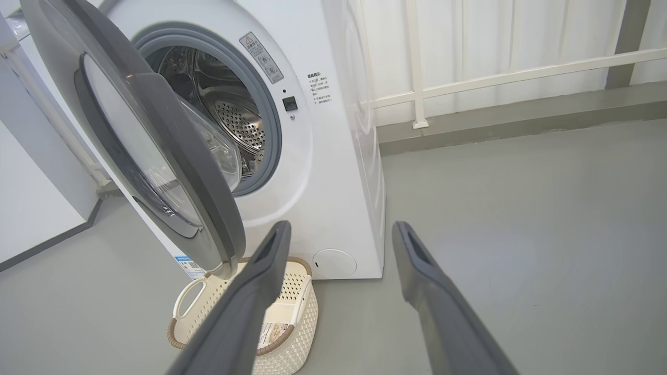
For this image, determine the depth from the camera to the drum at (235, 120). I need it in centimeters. Roughly 75.7cm from the viewpoint.
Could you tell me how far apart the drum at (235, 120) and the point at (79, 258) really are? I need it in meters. That's roughly 1.030m.
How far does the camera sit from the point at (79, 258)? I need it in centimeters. 108.7cm or so.
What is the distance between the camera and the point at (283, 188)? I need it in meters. Maybe 0.516m.
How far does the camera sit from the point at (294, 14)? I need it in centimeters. I'd say 33.8cm.
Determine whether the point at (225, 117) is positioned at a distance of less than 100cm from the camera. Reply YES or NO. YES
